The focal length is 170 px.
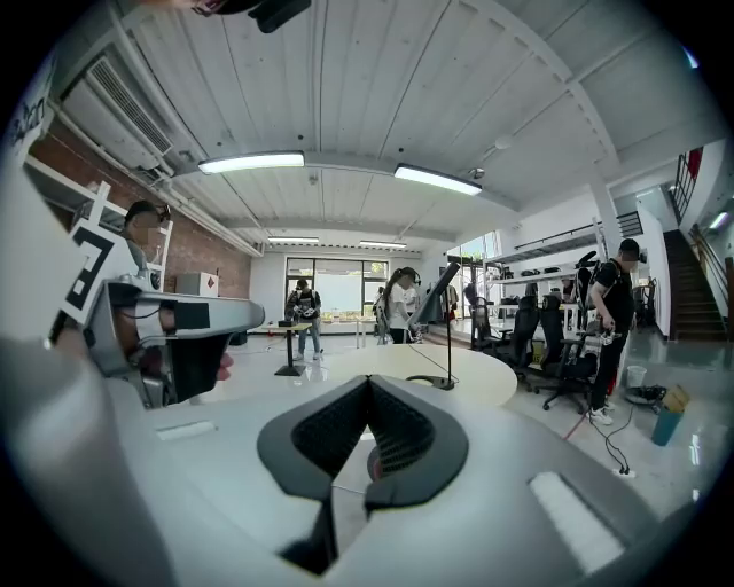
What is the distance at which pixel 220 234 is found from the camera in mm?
2609

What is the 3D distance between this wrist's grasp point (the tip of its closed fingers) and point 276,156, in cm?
176.3

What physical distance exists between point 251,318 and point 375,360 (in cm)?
82.8

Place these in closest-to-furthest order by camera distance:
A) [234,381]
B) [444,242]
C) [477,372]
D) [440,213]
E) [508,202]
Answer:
[477,372] → [234,381] → [508,202] → [440,213] → [444,242]

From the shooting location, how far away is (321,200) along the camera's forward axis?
2389 mm

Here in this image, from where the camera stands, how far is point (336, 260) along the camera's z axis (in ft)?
14.056

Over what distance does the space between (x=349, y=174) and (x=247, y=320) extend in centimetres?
228.9

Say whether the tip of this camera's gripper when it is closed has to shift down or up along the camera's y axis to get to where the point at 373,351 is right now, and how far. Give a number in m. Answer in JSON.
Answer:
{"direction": "down", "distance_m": 0.309}

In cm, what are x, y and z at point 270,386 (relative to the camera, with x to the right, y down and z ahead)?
(-111.0, 104.0, 162.6)

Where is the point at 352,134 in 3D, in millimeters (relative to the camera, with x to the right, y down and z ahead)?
(-163, -1477, 1273)

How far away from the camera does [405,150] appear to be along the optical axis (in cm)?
145.2

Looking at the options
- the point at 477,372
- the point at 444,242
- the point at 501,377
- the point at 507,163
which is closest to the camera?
the point at 501,377

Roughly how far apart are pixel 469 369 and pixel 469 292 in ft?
5.075

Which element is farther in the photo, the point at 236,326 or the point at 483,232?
the point at 483,232

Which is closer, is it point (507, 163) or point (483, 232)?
point (507, 163)

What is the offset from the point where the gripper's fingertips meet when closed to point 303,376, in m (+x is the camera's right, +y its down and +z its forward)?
(-0.828, 0.990, 1.857)

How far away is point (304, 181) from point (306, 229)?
3.832 ft

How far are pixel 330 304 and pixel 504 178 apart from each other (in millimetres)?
4124

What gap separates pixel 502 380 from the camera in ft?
1.735

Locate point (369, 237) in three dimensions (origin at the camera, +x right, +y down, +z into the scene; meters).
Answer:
(-0.008, -1.251, 3.797)

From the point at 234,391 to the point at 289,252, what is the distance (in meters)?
3.416

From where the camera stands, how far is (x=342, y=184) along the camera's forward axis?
6.699 feet

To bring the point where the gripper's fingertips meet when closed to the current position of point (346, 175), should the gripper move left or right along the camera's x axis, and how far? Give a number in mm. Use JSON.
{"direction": "left", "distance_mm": 280}

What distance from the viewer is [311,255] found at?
163.52 inches

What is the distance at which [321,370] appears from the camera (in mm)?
2152

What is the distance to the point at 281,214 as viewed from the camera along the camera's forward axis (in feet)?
9.012

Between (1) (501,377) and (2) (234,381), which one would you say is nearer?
(1) (501,377)
